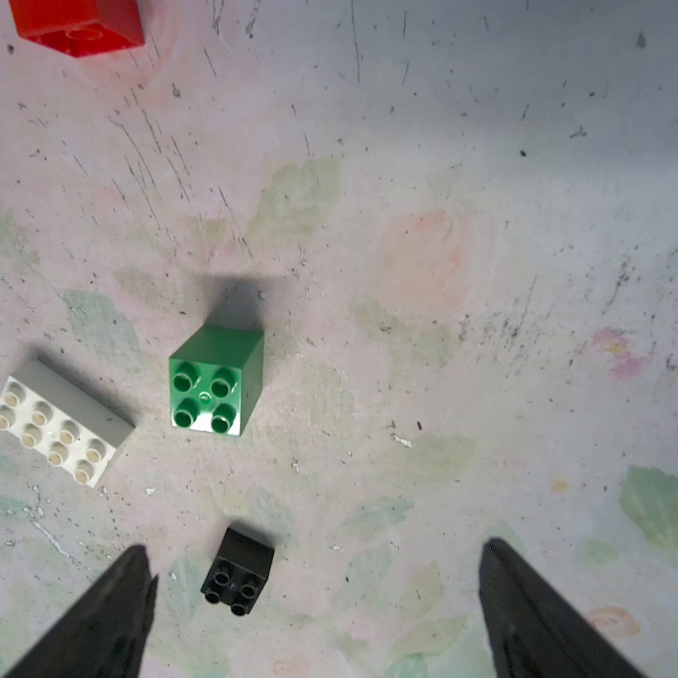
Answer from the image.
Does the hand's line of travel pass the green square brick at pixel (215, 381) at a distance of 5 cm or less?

yes

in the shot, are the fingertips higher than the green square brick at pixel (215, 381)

No.

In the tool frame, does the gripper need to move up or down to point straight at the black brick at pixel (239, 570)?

In the gripper's own frame, the vertical direction toward the black brick at pixel (239, 570) is down.

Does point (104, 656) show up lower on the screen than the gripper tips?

Yes.

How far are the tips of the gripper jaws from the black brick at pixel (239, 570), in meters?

Around 0.161 m to the black brick at pixel (239, 570).

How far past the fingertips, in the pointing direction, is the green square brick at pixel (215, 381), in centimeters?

It's 7.8 cm.

